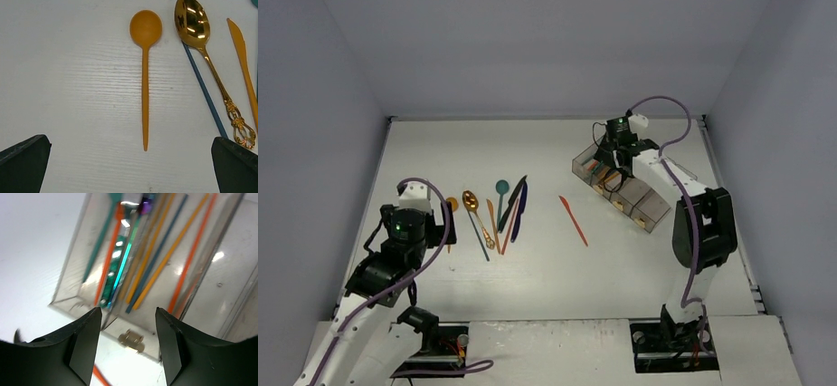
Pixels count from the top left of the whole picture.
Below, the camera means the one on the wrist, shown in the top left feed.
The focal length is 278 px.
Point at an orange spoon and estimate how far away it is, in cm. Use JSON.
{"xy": [145, 30], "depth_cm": 35.0}
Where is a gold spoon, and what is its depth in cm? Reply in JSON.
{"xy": [193, 18], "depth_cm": 33.7}
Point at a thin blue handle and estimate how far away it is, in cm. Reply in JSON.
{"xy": [203, 88], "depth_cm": 34.2}
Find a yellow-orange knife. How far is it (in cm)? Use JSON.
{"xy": [242, 63], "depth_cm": 34.6}
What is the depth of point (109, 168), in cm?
33.3
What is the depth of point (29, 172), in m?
0.125
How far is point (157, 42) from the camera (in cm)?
35.9
